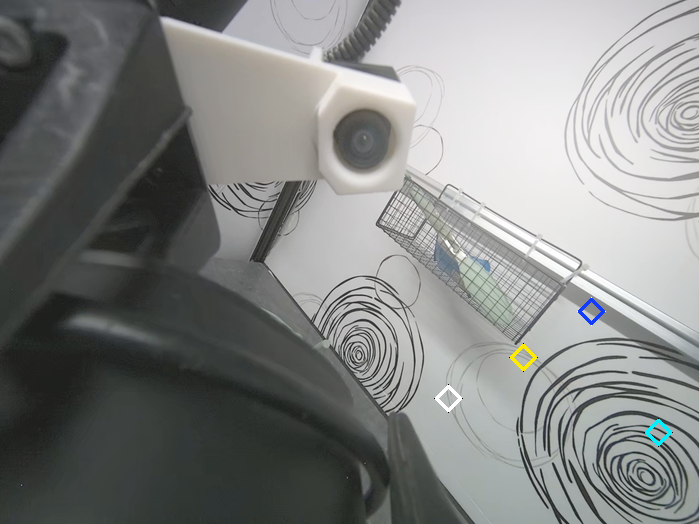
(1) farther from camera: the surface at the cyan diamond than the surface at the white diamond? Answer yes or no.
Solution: no
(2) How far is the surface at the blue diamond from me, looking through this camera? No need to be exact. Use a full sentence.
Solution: Judging by eye, the surface at the blue diamond is 449 millimeters from the camera.
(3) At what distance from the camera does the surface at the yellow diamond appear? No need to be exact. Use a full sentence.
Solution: In this image, the depth of the surface at the yellow diamond is roughly 505 millimeters.
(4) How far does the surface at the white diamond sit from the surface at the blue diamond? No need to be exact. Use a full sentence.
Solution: distance from the surface at the blue diamond to the surface at the white diamond is roughly 288 millimeters
